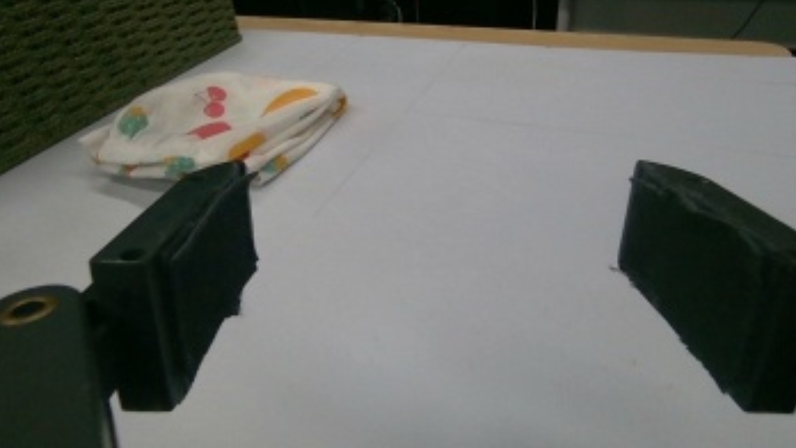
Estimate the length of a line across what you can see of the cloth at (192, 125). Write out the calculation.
True size ~ 14.5 cm
Opposite edges: (114, 121), (324, 133)
Size in the image = sqrt((324 - 114)**2 + (133 - 121)**2) = 210 px
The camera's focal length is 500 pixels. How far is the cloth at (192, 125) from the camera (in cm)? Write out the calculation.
Depth = focal length * true size / size in the image = 500 * 14.5 / 210 = 34.5 cm
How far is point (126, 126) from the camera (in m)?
0.342
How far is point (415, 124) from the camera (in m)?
0.361
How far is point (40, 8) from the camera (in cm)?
36.7
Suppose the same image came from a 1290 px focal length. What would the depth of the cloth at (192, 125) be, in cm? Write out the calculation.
Depth = focal length * true size / size in the image = 1290 * 14.5 / 210 = 89.1 cm
